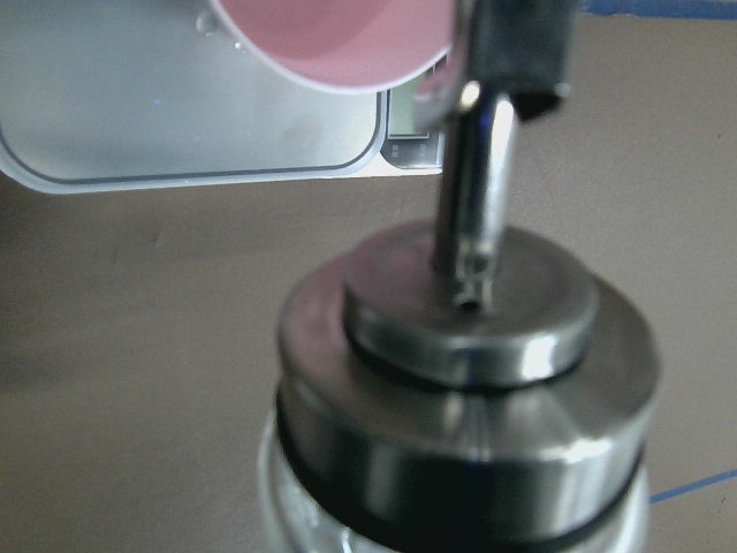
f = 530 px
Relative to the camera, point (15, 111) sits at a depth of 18.1 cm.
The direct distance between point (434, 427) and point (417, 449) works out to 0.5 cm.
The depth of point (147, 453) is 28.8 cm.
